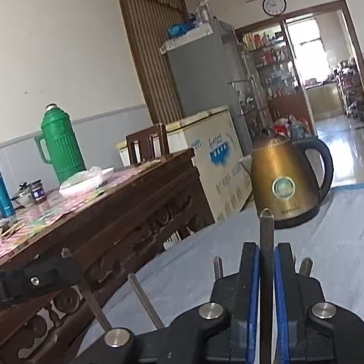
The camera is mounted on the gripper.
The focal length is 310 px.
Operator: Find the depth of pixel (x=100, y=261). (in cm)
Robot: 67.6 cm
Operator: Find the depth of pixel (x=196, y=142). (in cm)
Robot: 223.3 cm
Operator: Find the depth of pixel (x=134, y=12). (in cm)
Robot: 292.7 cm
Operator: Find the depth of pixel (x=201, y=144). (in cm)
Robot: 229.6 cm
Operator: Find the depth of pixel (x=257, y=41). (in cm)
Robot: 430.7 cm
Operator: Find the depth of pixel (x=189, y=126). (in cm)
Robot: 219.6 cm
